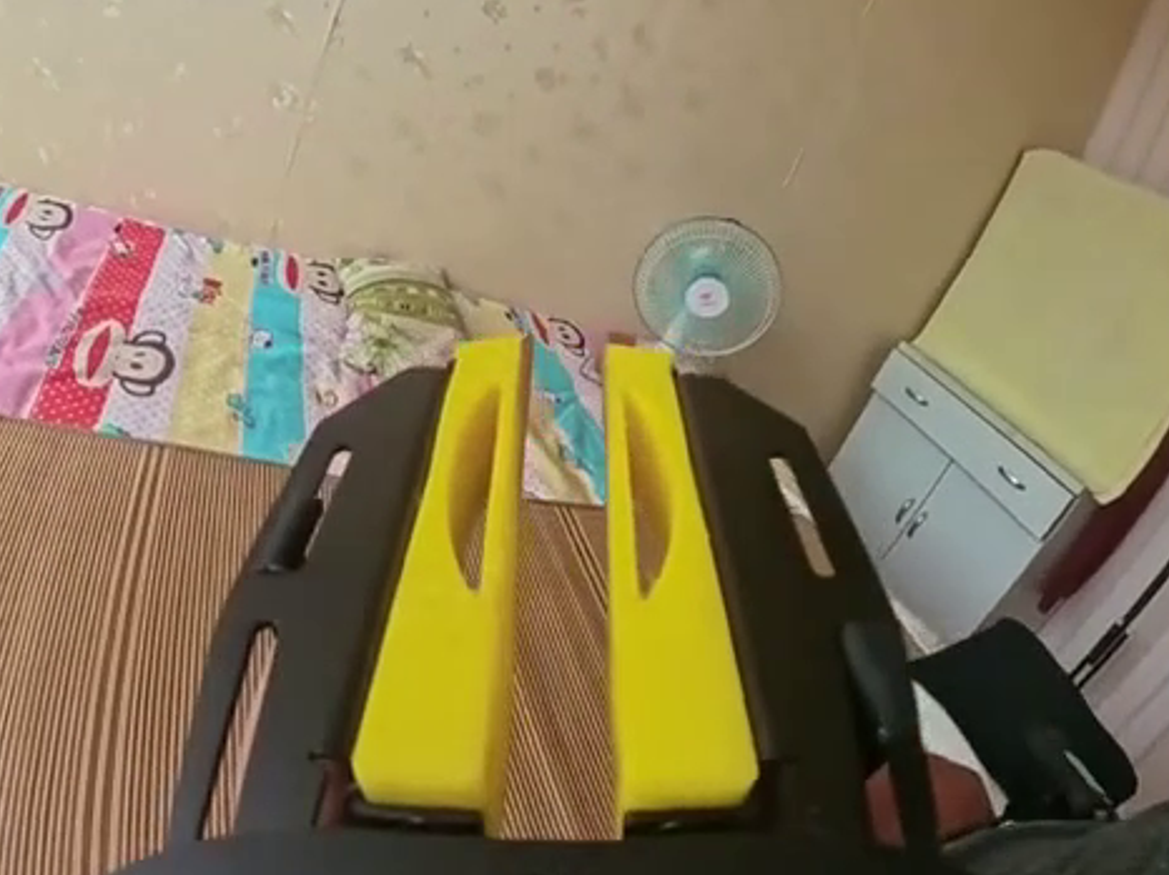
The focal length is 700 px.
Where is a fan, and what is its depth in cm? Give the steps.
Location: (703, 284)
Edges: (642, 319), (772, 254)
Apparent span = √((772 − 642)² + (319 − 254)²) = 145 px
Real span ≈ 49.5 cm
Distance = focal length × real span ÷ apparent span = 700 × 49.5 ÷ 145 = 239.0 cm
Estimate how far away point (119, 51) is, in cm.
170.8
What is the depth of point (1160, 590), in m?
2.464
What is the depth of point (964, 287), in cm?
327.8
